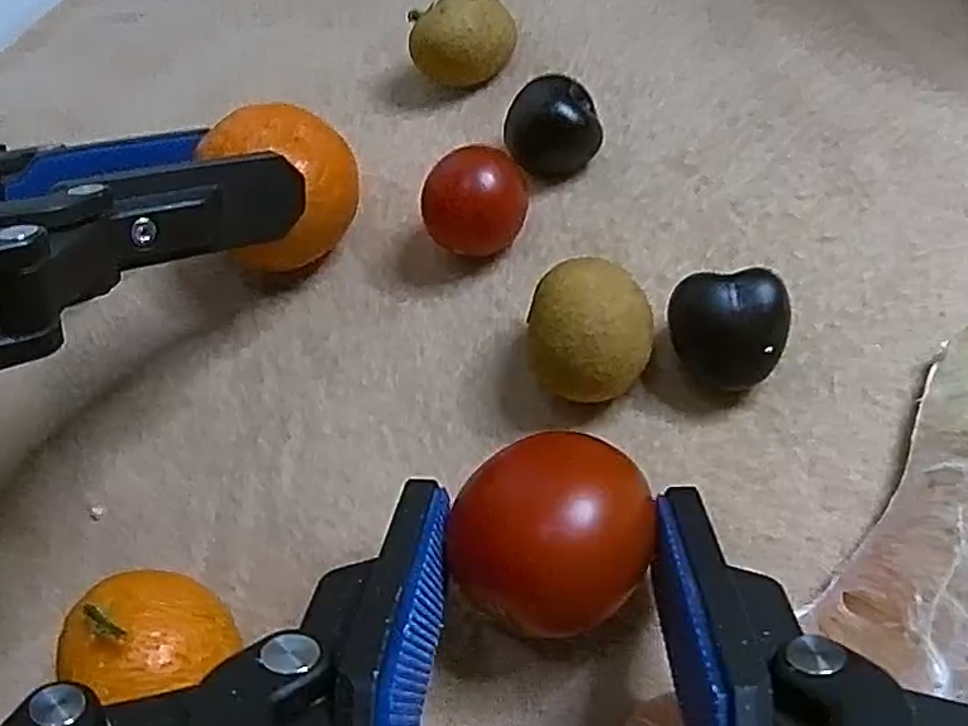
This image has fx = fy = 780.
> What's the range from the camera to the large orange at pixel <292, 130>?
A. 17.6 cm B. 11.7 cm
A
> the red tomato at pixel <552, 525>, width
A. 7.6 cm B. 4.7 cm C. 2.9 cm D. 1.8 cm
C
